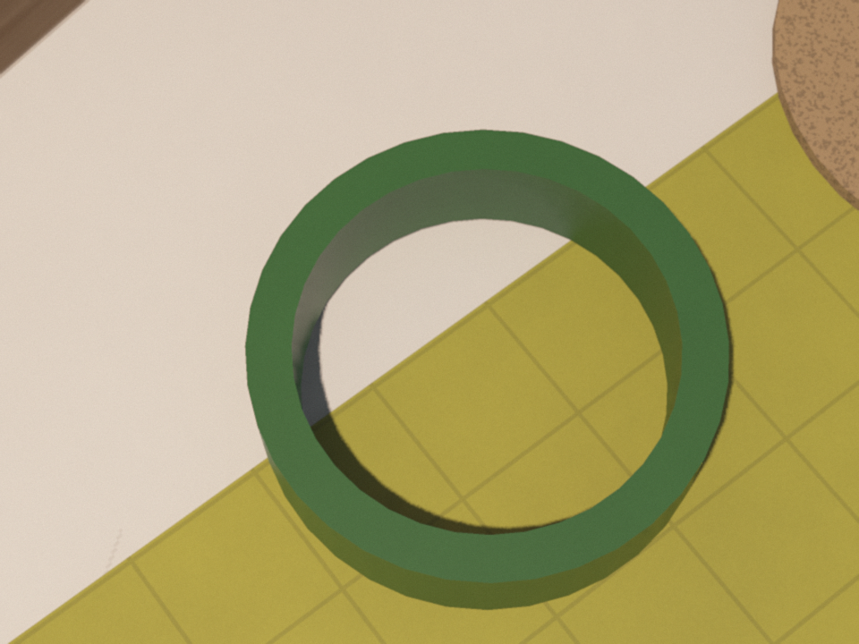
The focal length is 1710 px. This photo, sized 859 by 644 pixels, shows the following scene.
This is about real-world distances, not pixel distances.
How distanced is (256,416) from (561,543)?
63 mm

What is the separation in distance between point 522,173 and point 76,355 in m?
0.101

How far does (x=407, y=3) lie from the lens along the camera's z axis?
39.0 centimetres

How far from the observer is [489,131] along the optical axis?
0.349 m

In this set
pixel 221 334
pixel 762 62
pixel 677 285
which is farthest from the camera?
pixel 762 62

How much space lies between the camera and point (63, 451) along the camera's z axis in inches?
13.84

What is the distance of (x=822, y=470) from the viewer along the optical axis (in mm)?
347

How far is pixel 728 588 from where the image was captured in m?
0.339

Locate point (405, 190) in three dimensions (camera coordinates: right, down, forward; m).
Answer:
(-0.005, -0.027, 0.347)

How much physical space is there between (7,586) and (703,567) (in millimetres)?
139

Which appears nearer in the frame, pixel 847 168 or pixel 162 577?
pixel 162 577

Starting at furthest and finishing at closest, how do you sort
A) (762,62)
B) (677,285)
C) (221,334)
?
(762,62) > (221,334) > (677,285)

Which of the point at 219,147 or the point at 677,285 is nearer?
the point at 677,285

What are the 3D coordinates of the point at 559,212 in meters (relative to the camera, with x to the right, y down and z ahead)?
(0.027, -0.023, 0.357)

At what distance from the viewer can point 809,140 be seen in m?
0.370

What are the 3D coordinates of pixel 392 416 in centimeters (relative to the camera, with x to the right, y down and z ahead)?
(-0.8, 1.9, 35.2)

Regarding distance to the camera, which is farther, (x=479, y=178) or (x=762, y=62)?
(x=762, y=62)

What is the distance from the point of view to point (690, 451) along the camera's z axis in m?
0.324

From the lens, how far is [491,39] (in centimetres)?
38.6

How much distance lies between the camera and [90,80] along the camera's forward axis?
1.258 feet

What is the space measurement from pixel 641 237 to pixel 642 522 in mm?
58

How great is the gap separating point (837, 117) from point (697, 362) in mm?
77
